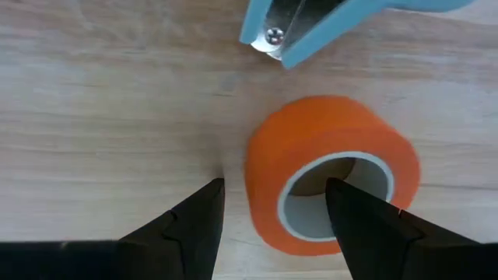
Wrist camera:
State the position of the orange tape roll relative to the fingertips of the gripper as x, y, z values in mm, with the camera axes being x right, y up, z backward. (11, 22, 36)
The camera defines the axes x right, y up, z backward. What's the position of the light blue stapler remover relative to it in mm? (11, 31, -66)
